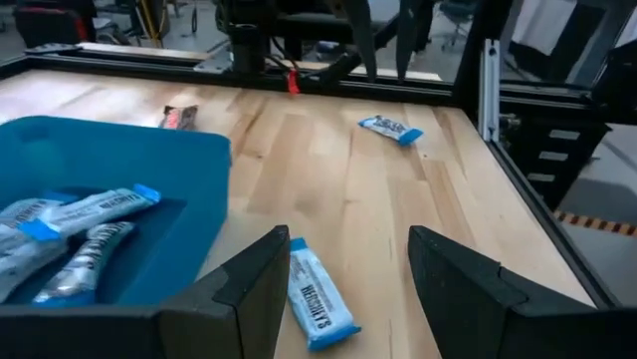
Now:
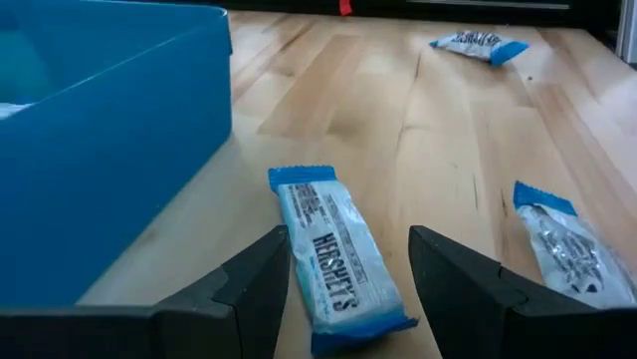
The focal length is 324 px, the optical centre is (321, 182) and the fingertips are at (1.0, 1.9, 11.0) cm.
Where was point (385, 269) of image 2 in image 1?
[342, 302]
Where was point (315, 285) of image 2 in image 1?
[305, 315]
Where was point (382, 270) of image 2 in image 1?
[341, 303]
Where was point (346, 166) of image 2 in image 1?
[311, 235]
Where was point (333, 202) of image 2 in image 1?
[309, 264]
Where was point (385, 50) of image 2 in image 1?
[327, 129]
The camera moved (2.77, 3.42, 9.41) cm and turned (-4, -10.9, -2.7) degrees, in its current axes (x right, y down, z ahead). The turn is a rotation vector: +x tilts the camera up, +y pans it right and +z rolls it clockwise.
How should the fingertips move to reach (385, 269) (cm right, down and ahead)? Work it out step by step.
Same point in image 1: (342, 302)
Lens distortion: small
Without the rotation = (342, 302) rotated by (4, 10.9, 2.7) degrees = (399, 282)
Disparity in x = 399 - 385 = 14 px
Pixels from centre = 399 - 321 = 78 px
Depth = (focal length * move right - pixels from centre * move ahead) / disparity = (324 * 2.77 - 78 * 9.41) / 14 = (897.48 - 733.98) / 14 = 163.5 / 14 = 11.7 cm
Right of the camera = (x - centre x) * depth / focal length = (385 - 321) * 11.7 / 324 = 2.3 cm
Down from the camera = (y - centre y) * depth / focal length = (269 - 182) * 11.7 / 324 = 3.1 cm
From the fingertips = (right, down, depth) - fingertips = (2.3, 3.1, 11.7) - (1.0, 1.9, 11.0) = (1.3, 1.2, 0.7) cm
If I closed now, would that point be between the fingertips? maybe
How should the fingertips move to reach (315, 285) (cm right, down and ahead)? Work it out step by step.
Same point in image 1: (305, 315)
Lens distortion: small
Without the rotation = (305, 315) rotated by (4, 10.9, 2.7) degrees = (361, 291)
Disparity in x = 361 - 315 = 46 px
Pixels from centre = 361 - 321 = 40 px
Depth = (focal length * move right - pixels from centre * move ahead) / disparity = (324 * 2.77 - 40 * 9.41) / 46 = (897.48 - 376.4) / 46 = 521.08 / 46 = 11.3 cm
Right of the camera = (x - centre x) * depth / focal length = (315 - 321) * 11.3 / 324 = -0.2 cm
Down from the camera = (y - centre y) * depth / focal length = (285 - 182) * 11.3 / 324 = 3.6 cm
From the fingertips = (right, down, depth) - fingertips = (-0.2, 3.6, 11.3) - (1.0, 1.9, 11.0) = (-1.2, 1.7, 0.3) cm
If I closed now, would that point be between the fingertips? maybe
